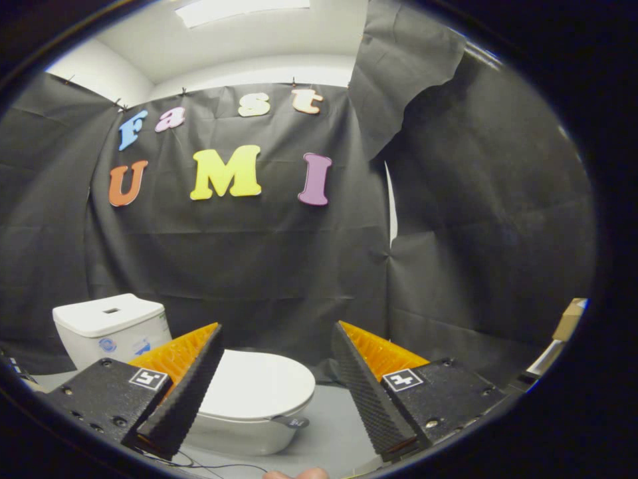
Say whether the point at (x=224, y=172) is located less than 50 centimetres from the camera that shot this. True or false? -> False.
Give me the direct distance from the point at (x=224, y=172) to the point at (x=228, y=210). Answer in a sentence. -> The point at (x=224, y=172) and the point at (x=228, y=210) are 24.4 centimetres apart.
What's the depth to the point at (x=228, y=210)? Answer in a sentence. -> The estimated depth of the point at (x=228, y=210) from the camera is 100.9 centimetres.
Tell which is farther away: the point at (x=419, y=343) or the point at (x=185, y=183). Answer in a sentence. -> For the point at (x=419, y=343) versus the point at (x=185, y=183), the deeper object is the point at (x=185, y=183).
